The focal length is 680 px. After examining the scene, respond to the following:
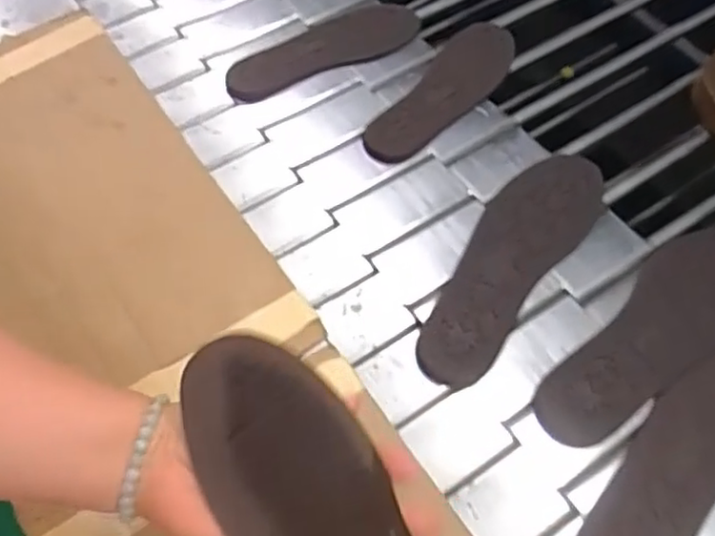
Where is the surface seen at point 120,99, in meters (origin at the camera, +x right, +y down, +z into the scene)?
(-0.231, -0.164, 0.658)

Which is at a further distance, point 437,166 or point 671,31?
point 671,31

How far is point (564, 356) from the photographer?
566mm

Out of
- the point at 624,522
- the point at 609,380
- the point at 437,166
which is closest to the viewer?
the point at 624,522

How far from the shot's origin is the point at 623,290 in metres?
0.601

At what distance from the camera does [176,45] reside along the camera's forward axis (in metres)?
0.778

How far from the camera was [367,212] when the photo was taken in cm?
64.7

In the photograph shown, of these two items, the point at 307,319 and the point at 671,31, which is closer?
the point at 307,319

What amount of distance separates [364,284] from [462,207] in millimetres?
127

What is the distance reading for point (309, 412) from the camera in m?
0.350

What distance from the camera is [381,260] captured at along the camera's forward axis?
62.0 cm

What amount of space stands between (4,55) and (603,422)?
0.668 m

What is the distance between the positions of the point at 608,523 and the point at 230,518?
28.8cm

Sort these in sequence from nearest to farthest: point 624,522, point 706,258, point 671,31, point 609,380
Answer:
point 624,522 < point 609,380 < point 706,258 < point 671,31

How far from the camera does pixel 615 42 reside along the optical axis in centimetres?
78.7

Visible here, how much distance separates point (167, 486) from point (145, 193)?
324 millimetres

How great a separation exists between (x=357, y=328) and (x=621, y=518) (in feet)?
0.818

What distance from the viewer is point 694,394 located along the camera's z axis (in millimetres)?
538

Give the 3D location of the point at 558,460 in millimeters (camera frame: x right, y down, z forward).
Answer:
(156, 149, 524)

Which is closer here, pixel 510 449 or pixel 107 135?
pixel 510 449

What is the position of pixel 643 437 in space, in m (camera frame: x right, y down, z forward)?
(0.225, 0.133, 0.530)

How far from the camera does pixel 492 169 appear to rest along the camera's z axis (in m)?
0.672

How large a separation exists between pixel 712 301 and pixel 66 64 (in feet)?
2.124
